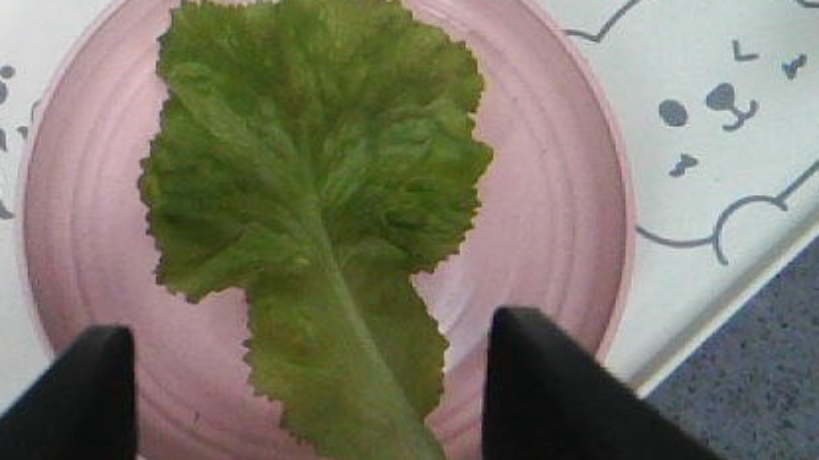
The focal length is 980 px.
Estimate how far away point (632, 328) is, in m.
0.323
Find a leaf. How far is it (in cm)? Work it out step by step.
Pixel: (316, 198)
Edges: (147, 211), (458, 248)
Apparent size = √((458 - 147)² + (248 - 211)²) = 313 px
Actual size ≈ 10.3 cm
Depth = focal length × actual size / apparent size = 980 × 10.3 / 313 = 32.2 cm
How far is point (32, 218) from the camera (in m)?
0.315
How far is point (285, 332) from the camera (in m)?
0.295
